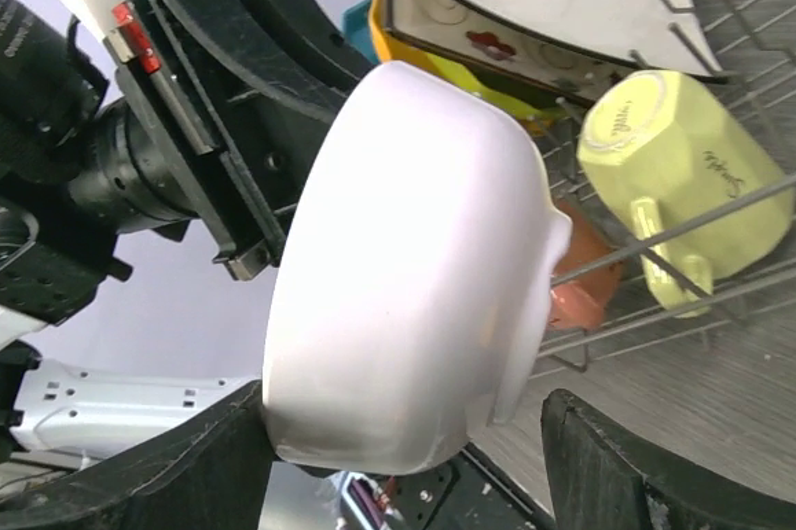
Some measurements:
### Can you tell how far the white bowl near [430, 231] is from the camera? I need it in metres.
roughly 0.119 m

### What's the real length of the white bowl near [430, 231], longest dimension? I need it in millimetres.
roughly 89 mm

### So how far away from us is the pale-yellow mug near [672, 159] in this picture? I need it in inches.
roughly 11.5 in

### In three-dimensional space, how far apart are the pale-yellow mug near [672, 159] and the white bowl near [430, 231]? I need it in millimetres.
roughly 223 mm

